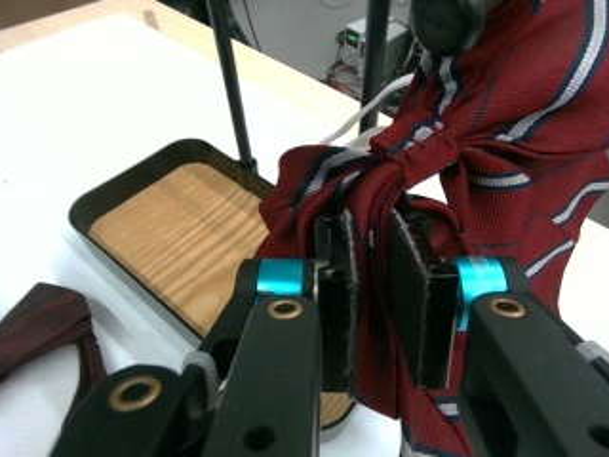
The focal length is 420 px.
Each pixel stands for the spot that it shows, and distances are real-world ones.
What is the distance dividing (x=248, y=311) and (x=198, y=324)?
155 millimetres

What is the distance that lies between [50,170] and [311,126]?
0.201m

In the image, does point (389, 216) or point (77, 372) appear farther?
point (77, 372)

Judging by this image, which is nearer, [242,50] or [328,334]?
[328,334]

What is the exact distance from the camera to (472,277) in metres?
0.079

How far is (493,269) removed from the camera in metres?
0.080

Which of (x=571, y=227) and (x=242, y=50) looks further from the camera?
(x=242, y=50)

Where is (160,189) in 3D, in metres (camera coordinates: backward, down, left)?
(-0.287, -0.027, 0.097)

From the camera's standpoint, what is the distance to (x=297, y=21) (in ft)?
6.366

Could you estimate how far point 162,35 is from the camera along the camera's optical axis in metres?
0.450

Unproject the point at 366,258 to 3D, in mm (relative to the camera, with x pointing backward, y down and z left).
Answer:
(-96, 7, -15)

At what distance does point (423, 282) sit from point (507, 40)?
5.4 centimetres

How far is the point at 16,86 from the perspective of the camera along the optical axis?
386mm

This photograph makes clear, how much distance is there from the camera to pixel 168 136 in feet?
1.116

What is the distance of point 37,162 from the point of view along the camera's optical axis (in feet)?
1.048

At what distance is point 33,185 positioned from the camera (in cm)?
30.4

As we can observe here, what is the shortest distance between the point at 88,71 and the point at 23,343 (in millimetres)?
297
